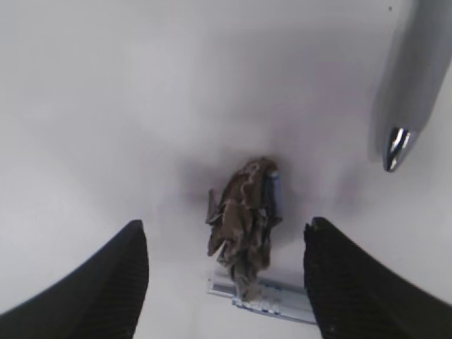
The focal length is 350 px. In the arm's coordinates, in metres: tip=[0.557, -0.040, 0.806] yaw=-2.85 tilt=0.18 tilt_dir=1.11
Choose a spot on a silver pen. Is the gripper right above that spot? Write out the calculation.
Silver pen: pixel (422, 61)
Going straight down, the gripper lands at: (224, 229)
Offset right in the picture ≈ 0.052 m
Offset up in the picture ≈ 0.059 m
Picture right, in the arm's axes = (cos(yaw), sin(yaw)) = (cos(-2.85), sin(-2.85)) = (-0.958, -0.287)
Picture up, in the arm's axes = (-sin(yaw), cos(yaw)) = (0.287, -0.958)
Move = offset right · picture right + offset up · picture up = 0.052 · (-0.958, -0.287) + 0.059 · (0.287, -0.958) = (-0.033, -0.071) m
Goal = tip + move = (0.557, -0.040) + (-0.033, -0.071) = (0.524, -0.111) m
Distance to move = √((-0.033)² + (-0.071)²) = 0.078 m
Lined up (within 0.02 m)? 0.078 ≥ 0.02, so no
